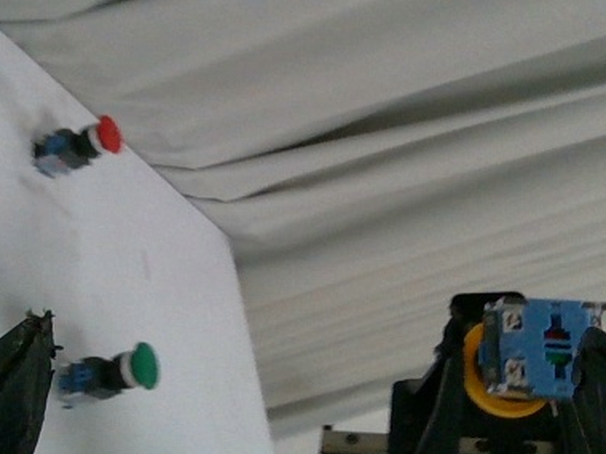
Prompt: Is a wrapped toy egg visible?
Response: no

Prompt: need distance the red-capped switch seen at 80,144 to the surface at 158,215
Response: 10.8 inches

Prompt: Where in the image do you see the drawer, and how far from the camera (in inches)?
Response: drawer not found

